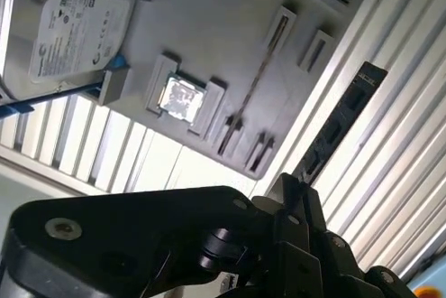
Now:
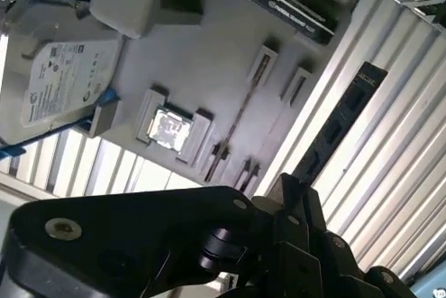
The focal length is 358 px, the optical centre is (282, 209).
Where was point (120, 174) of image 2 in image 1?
[129, 148]
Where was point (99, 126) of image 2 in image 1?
[108, 94]
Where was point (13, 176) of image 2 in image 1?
[18, 151]
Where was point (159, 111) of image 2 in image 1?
[171, 79]
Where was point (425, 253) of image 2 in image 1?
[443, 233]
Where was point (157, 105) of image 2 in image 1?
[168, 72]
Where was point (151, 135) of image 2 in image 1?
[162, 105]
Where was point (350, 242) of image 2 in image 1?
[365, 221]
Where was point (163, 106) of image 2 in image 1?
[175, 73]
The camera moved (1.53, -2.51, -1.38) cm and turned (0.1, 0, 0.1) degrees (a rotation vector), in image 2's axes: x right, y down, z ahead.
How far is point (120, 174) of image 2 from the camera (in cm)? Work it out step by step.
Same point in image 1: (129, 148)
Lens distortion: small
With the camera's turn undone = (129, 148) rotated by (-0.1, 0, -0.1) degrees = (129, 149)
Shift in y = 149 - 174 = -25 px
Pixels from centre = 149 - 209 = -60 px
Depth = (focal length * move down - pixels from centre * move ahead) / shift = (358 * (-2.51) - (-60) * (-1.38)) / (-25) = (-898.58 - 82.8) / (-25) = -981.38 / (-25) = 39.3 cm
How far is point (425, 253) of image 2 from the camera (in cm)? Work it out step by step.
Same point in image 1: (443, 233)
Lens distortion: small
With the camera's turn undone = (443, 233) rotated by (-0.1, 0, -0.1) degrees = (443, 233)
Shift in y = 233 - 253 = -20 px
Pixels from centre = 233 - 209 = 24 px
Depth = (focal length * move down - pixels from centre * move ahead) / shift = (358 * (-2.51) - 24 * (-1.38)) / (-20) = (-898.58 - (-33.12)) / (-20) = -865.46 / (-20) = 43.3 cm
